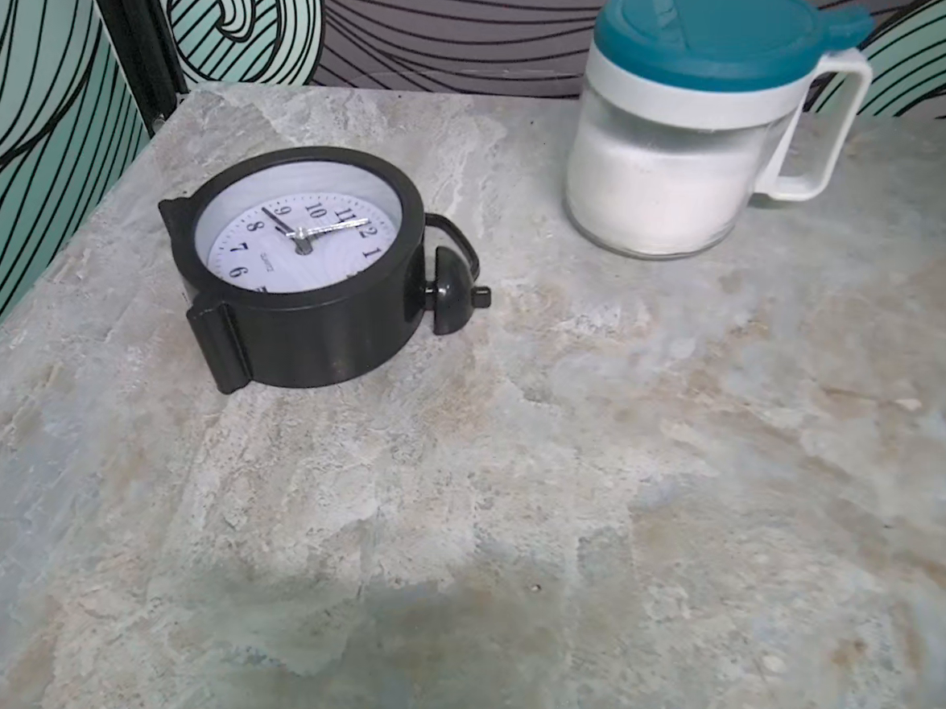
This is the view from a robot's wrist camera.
### Which direction, left or right from the camera's perspective, does the jar travel if someone pushes it directly away from the black clock? Answer in JSON.
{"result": "right"}

### Sweeping the gripper from the image's right edge toward its left edge, which object does it meet first, the black clock or the jar? Answer in JSON.
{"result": "the jar"}

### If a loop walks image rows from top to bottom, which of the black clock or the jar does it hit first? Answer in JSON.
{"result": "the jar"}

